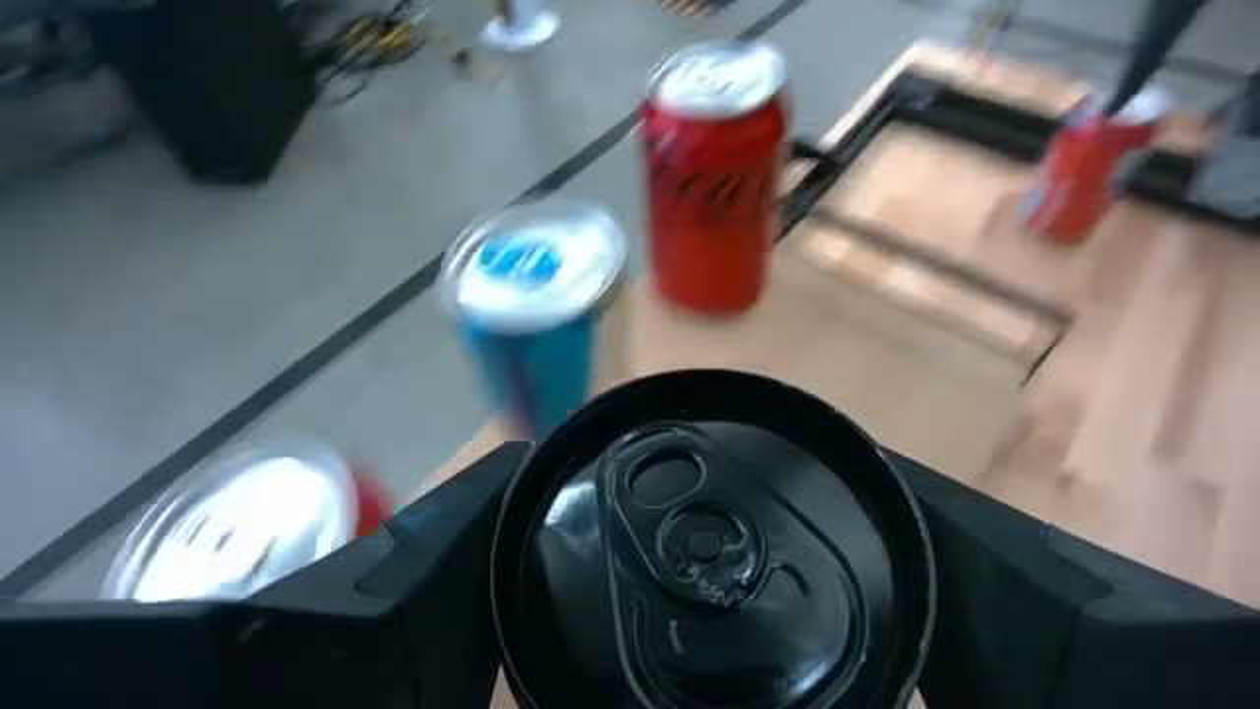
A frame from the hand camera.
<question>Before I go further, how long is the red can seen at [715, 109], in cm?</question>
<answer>About 12.5 centimeters</answer>
